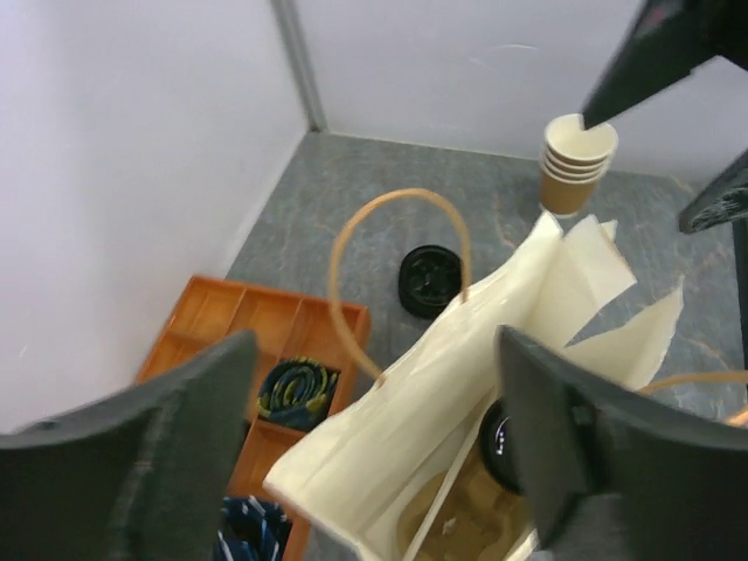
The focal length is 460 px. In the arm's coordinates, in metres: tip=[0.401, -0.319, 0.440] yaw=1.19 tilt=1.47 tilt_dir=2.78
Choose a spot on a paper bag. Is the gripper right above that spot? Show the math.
Paper bag: pixel (450, 376)
Spot straight below the gripper: (438, 508)
Offset right in the image ≈ 0.023 m
Offset up in the image ≈ 0.069 m
Image right, in the arm's axes = (cos(yaw), sin(yaw)) = (cos(1.19), sin(1.19)) = (0.372, 0.928)
Image up, in the arm's axes = (-sin(yaw), cos(yaw)) = (-0.928, 0.372)
Move = offset right × image right + offset up × image up = 0.023 × (0.372, 0.928) + 0.069 × (-0.928, 0.372) = (-0.055, 0.047) m
Goal = tip + move = (0.401, -0.319) + (-0.055, 0.047) = (0.346, -0.272) m
Distance to move = √((-0.055)² + 0.047²) = 0.072 m
Lined up (within 0.02 m)? 0.072 ≥ 0.02, so no
